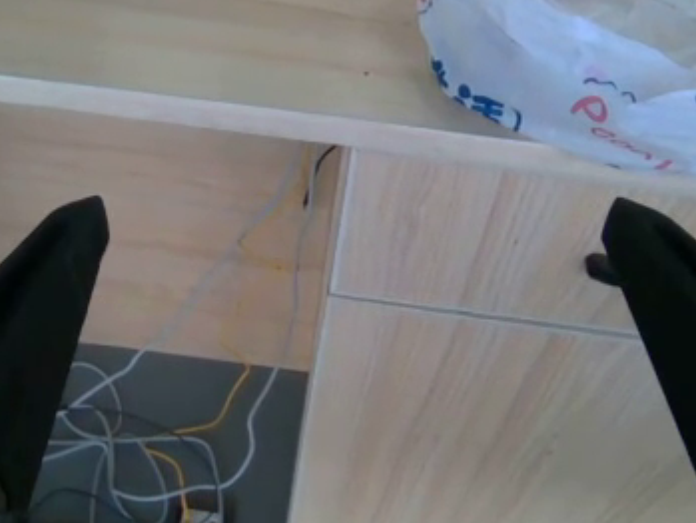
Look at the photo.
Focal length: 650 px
distance the shopping bag @ column 655, row 10 to point column 48, row 66:
428 mm.
the shopping bag @ column 655, row 10 vs point column 10, row 168 closest:
The shopping bag @ column 655, row 10.
farther item, point column 36, row 284 vs point column 124, row 294:
Point column 124, row 294.
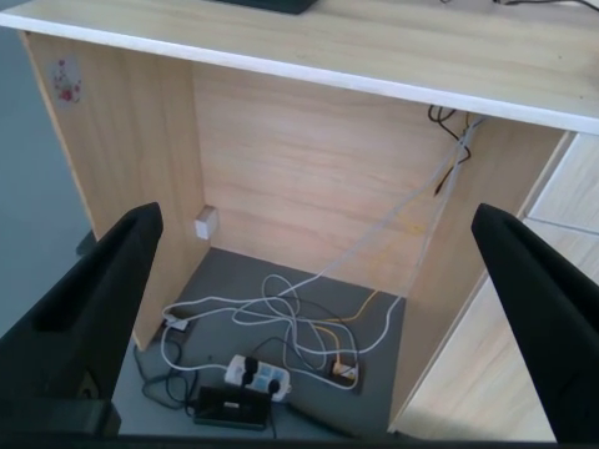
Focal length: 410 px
distance the power strip @ column 260, row 373 to point column 169, row 65:
875 mm.
point column 572, row 74 vs the power strip @ column 260, row 373 closest:
Point column 572, row 74.
farther item, point column 378, row 97 vs point column 258, row 144:
Point column 258, row 144.
